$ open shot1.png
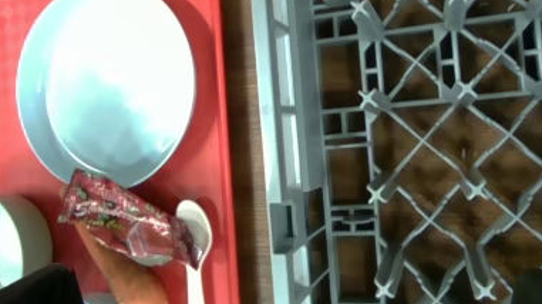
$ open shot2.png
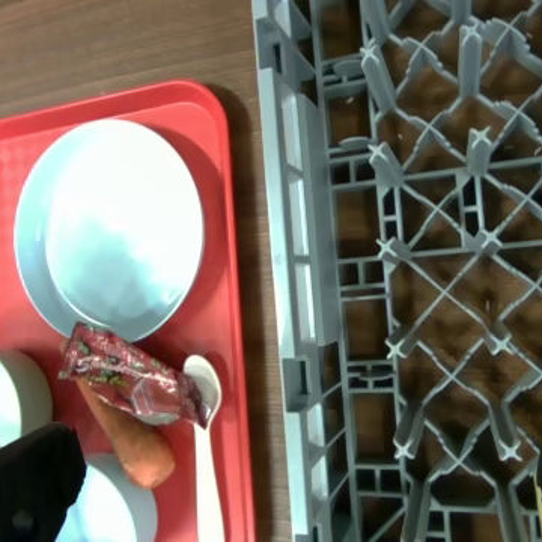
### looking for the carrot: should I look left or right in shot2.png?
Left.

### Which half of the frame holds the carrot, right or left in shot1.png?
Left.

